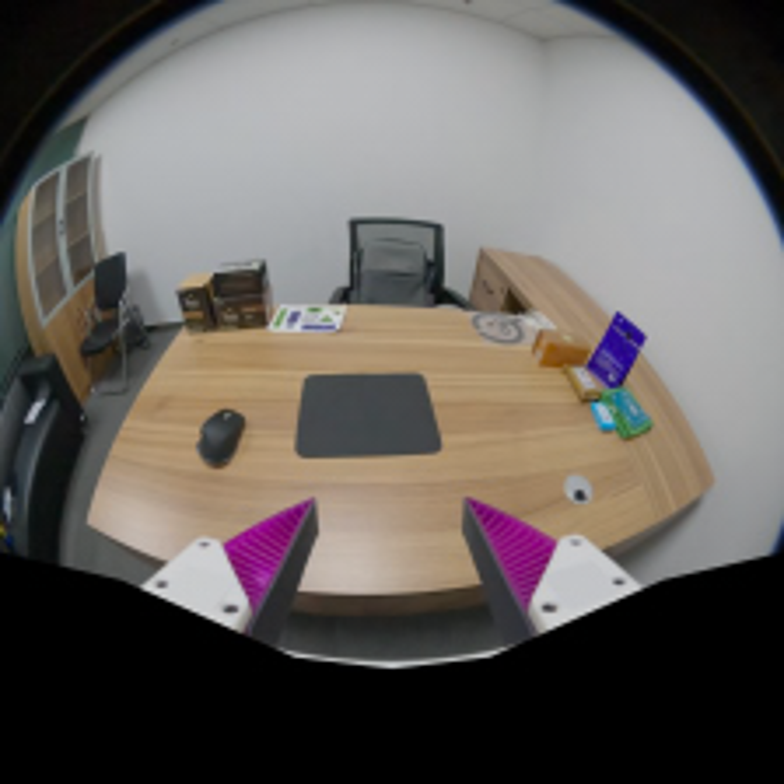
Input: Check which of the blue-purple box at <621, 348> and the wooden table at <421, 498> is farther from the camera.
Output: Looks like the blue-purple box.
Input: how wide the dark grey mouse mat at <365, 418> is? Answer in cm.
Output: Maybe 25 cm.
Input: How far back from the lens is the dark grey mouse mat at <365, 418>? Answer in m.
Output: It's roughly 0.57 m from the lens.
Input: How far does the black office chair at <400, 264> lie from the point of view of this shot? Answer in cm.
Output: 118 cm.
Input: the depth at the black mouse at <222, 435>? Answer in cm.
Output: 46 cm.
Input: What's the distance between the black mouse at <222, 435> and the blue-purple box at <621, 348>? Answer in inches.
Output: It comes to 37 in.
